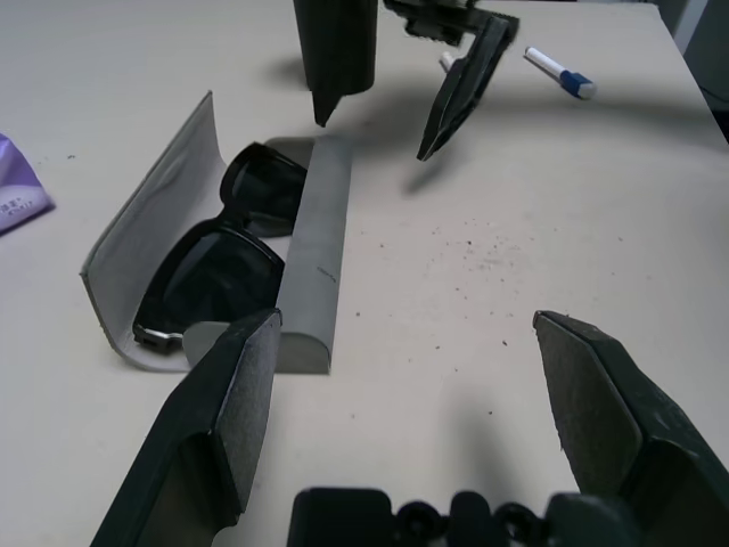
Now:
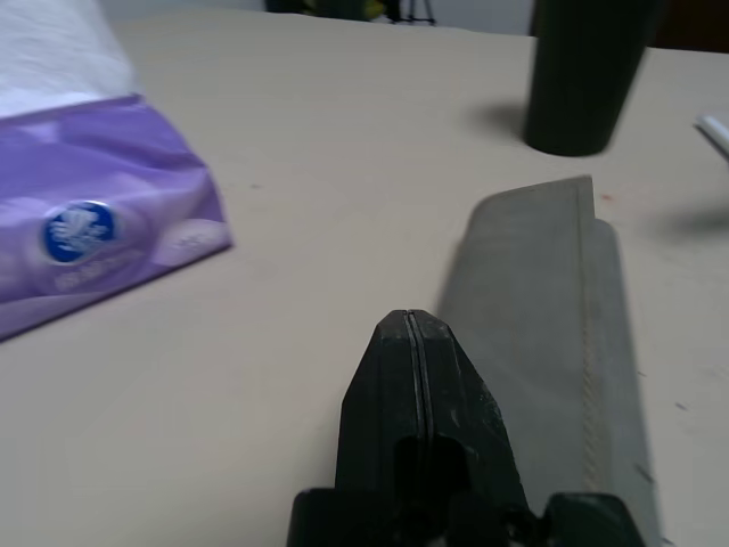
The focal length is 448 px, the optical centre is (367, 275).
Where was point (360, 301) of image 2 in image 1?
hidden
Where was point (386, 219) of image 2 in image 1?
hidden
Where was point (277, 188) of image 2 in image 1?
[90, 155]
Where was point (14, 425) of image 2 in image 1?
out of view
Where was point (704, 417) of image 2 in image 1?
[395, 247]
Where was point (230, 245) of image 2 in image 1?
[51, 206]
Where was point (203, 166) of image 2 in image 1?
[7, 139]
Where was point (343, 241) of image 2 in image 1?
hidden
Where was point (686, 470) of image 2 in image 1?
[378, 276]
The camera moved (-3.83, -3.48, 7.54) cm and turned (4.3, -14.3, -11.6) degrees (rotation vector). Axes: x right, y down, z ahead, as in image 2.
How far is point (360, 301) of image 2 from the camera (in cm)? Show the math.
Match in image 1: hidden, so can't triangulate
Depth ~ 19.5 cm
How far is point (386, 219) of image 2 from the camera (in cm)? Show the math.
Match in image 1: hidden, so can't triangulate
Depth ~ 24.7 cm
